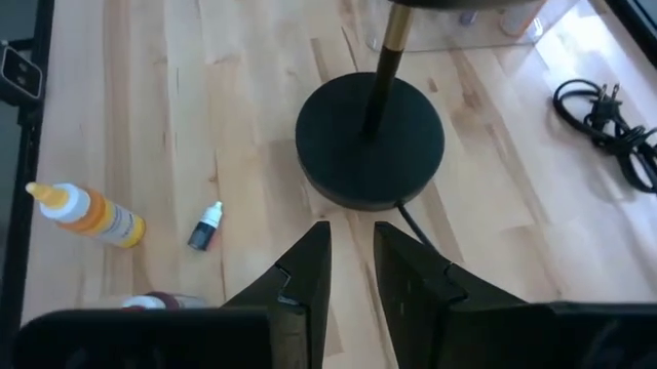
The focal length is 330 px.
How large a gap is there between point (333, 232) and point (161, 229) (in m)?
0.169

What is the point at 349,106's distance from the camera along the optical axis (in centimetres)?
35.1

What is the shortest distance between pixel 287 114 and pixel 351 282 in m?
0.195

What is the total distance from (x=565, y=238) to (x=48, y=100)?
0.579 meters

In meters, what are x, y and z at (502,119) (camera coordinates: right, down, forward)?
(0.199, -0.072, 0.378)

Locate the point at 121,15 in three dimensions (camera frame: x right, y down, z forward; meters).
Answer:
(-0.269, -0.218, 0.432)

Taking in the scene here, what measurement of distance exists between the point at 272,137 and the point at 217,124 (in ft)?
0.213

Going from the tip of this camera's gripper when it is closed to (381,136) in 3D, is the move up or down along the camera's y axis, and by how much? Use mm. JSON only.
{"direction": "up", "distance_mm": 64}

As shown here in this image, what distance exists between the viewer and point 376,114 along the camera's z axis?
0.984 ft

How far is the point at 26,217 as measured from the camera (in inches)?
13.01

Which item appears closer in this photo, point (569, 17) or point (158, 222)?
point (158, 222)

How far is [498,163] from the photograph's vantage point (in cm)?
35.7

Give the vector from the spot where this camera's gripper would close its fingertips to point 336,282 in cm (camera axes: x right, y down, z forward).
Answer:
(-0.3, 7.5, 20.2)

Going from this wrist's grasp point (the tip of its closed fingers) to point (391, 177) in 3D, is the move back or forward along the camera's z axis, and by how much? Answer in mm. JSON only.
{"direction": "forward", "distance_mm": 211}

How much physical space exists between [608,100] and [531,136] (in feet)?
0.276

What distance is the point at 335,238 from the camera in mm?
327

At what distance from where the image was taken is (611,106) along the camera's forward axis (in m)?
0.354

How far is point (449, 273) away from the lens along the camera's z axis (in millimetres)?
73

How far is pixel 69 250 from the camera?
1.047 ft

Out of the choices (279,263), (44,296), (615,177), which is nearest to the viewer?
(279,263)

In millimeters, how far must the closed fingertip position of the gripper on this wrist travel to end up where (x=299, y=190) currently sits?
239

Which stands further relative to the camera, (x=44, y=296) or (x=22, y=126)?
(x=22, y=126)

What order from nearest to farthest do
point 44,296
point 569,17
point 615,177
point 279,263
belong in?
point 279,263 < point 44,296 < point 615,177 < point 569,17

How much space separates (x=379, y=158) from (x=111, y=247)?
27.4 cm

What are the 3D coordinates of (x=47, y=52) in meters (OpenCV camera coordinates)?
(-0.345, -0.160, 0.408)

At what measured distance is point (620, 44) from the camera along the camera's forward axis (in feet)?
1.374

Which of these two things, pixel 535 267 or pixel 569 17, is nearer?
pixel 535 267
